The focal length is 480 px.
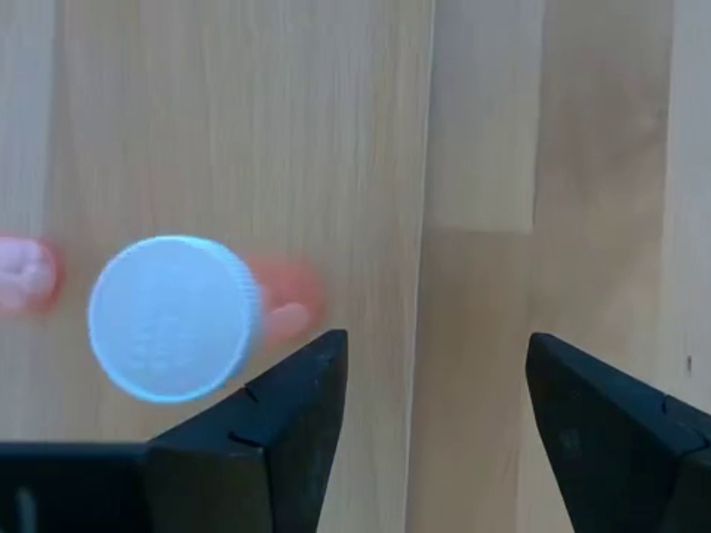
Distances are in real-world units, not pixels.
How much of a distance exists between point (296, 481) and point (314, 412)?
0.01 meters

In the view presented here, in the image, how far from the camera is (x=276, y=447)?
0.202 ft

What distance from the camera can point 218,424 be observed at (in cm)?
6.5

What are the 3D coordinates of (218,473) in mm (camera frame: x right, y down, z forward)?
(-13, 20, 48)

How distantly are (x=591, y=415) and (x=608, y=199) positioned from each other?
0.465 ft

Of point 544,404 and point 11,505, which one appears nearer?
point 11,505

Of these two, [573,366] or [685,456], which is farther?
[573,366]

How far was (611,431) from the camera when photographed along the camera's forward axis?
68 millimetres

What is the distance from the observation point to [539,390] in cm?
9.4

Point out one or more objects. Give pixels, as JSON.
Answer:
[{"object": "white cap", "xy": [174, 319]}]

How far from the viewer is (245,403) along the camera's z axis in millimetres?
71

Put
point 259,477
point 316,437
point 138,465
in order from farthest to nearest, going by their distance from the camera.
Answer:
point 316,437
point 259,477
point 138,465

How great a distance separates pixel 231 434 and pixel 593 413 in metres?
0.06

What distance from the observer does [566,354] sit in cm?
8.7

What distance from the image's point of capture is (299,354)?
0.09 m

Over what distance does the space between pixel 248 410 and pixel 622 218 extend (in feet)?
0.58

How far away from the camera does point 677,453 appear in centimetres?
5.4

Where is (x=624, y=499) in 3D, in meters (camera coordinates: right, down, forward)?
(0.039, 0.034, 0.065)
